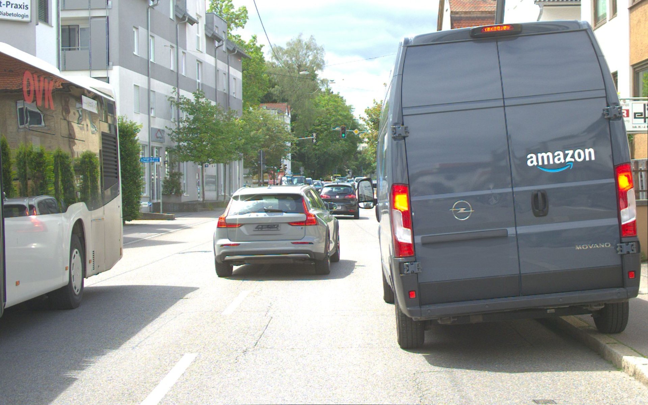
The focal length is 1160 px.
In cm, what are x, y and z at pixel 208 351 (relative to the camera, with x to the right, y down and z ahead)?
(-101, 135, 1032)

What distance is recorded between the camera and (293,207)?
64.4 ft

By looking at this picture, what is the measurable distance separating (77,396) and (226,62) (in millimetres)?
69671

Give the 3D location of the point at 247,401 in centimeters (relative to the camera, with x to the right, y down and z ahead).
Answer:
(-51, 139, 796)

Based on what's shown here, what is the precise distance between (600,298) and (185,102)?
189 feet

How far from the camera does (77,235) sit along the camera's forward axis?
13.9 metres

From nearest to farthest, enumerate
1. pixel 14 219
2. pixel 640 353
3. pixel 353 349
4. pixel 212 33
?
pixel 640 353 < pixel 353 349 < pixel 14 219 < pixel 212 33

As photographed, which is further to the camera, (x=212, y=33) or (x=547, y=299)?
(x=212, y=33)

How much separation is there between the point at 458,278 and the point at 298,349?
177 cm

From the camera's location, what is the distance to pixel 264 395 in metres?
8.28

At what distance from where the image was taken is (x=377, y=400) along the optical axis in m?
7.92

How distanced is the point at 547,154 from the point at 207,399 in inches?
135

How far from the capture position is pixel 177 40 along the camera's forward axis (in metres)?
64.1

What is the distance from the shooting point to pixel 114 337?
11.4 meters

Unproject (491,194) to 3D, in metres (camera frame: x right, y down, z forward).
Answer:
(1.38, -0.03, 9.37)

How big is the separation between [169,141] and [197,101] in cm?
275

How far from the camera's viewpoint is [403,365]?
9.47m

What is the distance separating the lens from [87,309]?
14.3 meters

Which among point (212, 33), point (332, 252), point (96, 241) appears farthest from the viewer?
point (212, 33)

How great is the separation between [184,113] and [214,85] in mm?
8384

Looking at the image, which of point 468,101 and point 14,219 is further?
point 14,219

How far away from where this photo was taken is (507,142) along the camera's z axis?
30.8ft
